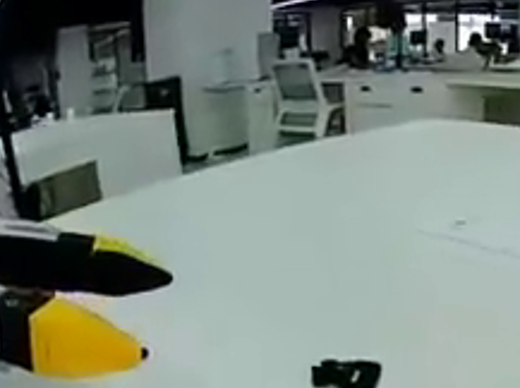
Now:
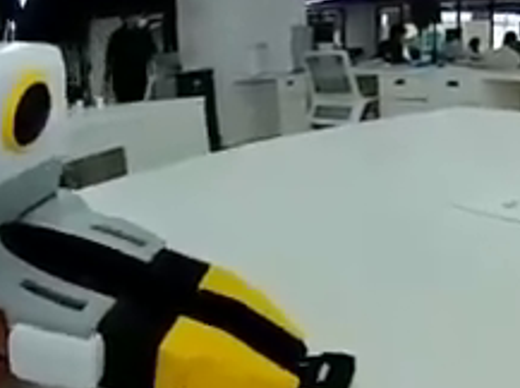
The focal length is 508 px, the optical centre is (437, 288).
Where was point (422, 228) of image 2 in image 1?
[381, 252]
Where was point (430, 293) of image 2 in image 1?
[385, 313]
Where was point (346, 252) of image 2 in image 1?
[313, 277]
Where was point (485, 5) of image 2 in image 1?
[450, 7]
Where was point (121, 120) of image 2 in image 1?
[91, 134]
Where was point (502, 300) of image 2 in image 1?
[446, 318]
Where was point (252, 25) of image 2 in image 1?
[219, 31]
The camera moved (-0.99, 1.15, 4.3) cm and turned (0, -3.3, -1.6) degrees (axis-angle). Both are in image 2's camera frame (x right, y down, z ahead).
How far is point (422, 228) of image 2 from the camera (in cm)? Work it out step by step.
In image 1: (381, 252)
Lens distortion: small
With the camera's turn undone = (381, 252) rotated by (0, 3.3, 1.6) degrees = (411, 251)
Shift in y = 251 - 228 = 23 px
Pixels from centre = 251 - 288 = -37 px
Depth = (focal length * move down - pixels from centre * move ahead) / shift = (508 * 1.15 - (-37) * 4.3) / 23 = (584.2 - (-159.1)) / 23 = 743.3 / 23 = 32.3 cm
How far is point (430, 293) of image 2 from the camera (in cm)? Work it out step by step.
In image 1: (385, 313)
Lens distortion: small
With the camera's turn undone = (385, 313) rotated by (0, 3.3, 1.6) degrees = (414, 312)
Shift in y = 312 - 293 = 19 px
Pixels from centre = 312 - 288 = 24 px
Depth = (focal length * move down - pixels from centre * move ahead) / shift = (508 * 1.15 - 24 * 4.3) / 19 = (584.2 - 103.2) / 19 = 481 / 19 = 25.3 cm
